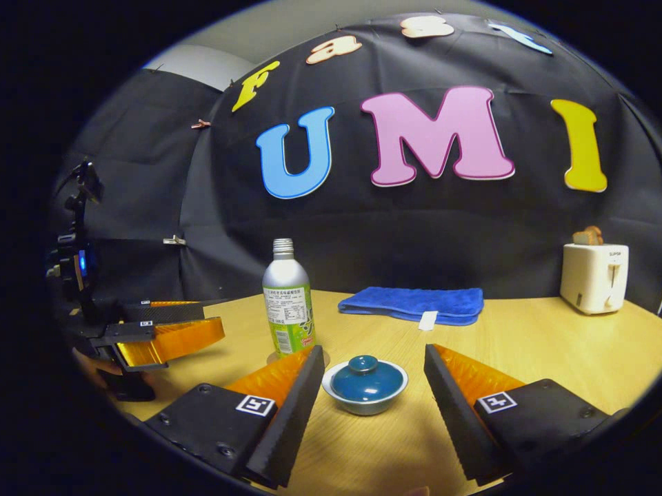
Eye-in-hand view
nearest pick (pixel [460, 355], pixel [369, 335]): pixel [460, 355]
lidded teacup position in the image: [365, 385]
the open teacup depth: no open teacup in this image
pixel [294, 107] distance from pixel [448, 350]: 0.996 metres
